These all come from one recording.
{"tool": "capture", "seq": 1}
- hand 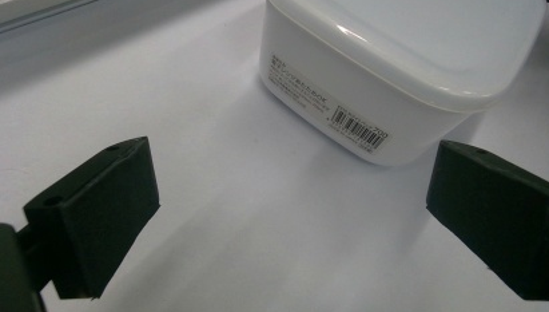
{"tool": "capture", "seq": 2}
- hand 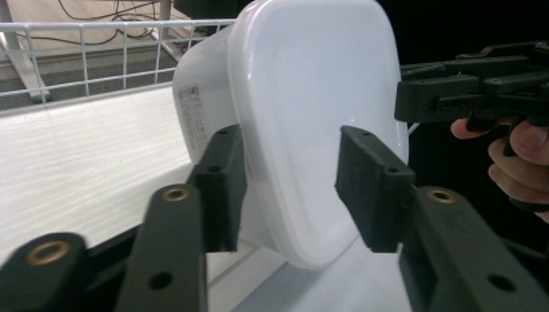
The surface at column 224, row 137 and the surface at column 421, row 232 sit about 0.071 m from each other.
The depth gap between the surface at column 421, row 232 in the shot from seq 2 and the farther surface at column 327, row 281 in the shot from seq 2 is 0.323 m.
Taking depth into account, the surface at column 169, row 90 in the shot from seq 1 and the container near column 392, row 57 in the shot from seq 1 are 0.116 m apart.
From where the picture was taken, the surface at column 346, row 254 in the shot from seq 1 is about 0.131 m away.
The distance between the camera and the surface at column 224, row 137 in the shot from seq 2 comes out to 0.108 m.
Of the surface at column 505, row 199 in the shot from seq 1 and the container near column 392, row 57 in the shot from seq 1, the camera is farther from the container near column 392, row 57 in the shot from seq 1.
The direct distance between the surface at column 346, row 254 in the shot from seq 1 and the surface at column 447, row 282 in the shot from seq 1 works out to 0.049 m.
